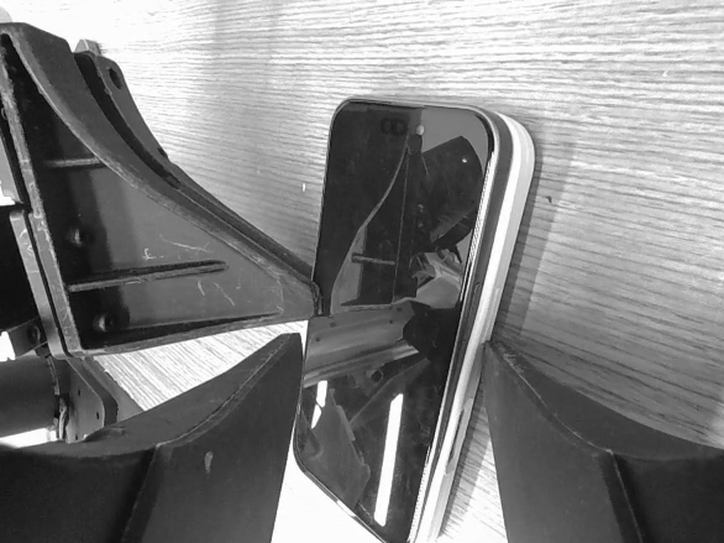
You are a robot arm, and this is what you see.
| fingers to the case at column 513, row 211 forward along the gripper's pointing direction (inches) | 0.8 |
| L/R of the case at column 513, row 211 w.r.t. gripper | right |
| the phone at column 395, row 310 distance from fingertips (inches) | 0.6 |
